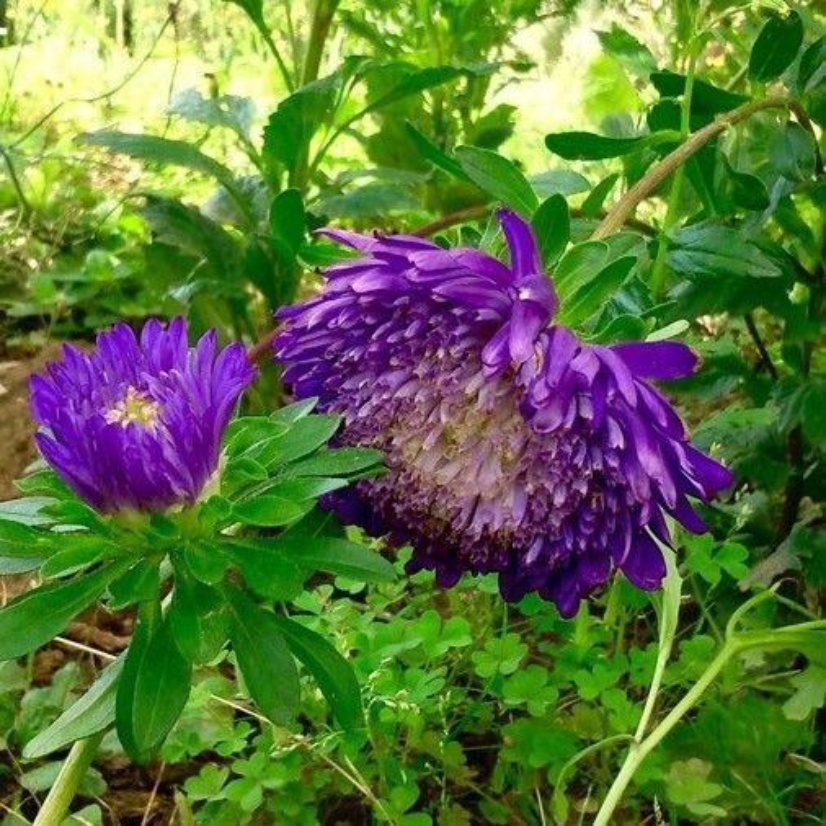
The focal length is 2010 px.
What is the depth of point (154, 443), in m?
0.372
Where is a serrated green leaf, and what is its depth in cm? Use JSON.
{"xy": [150, 691], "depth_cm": 38.8}
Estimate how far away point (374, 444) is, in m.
0.408
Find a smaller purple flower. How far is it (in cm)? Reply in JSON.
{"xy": [139, 415], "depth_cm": 38.0}
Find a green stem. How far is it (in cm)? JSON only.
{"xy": [675, 186], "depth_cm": 49.1}
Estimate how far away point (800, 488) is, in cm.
56.2
